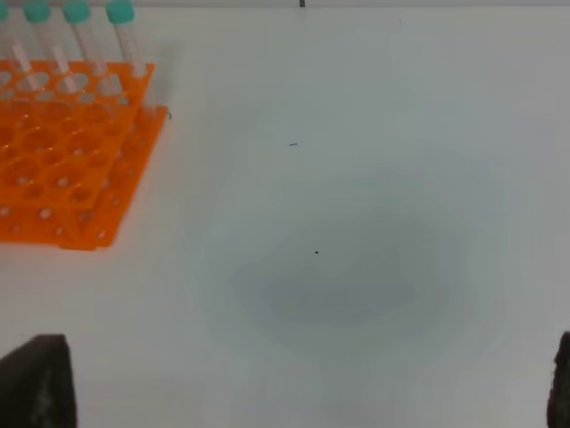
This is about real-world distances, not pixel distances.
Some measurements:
Q: I'd like to know the distance between pixel (521, 261) and pixel (444, 243).
A: Estimated: 2.1 inches.
Q: Let me know the depth of pixel (525, 233).
A: Pixel (525, 233) sits about 18.4 inches away.
Q: Find the white tabletop. Give the pixel, then the depth in inches. Don't guess: give none if it isn't shown.
A: (373, 175), 20.4 inches
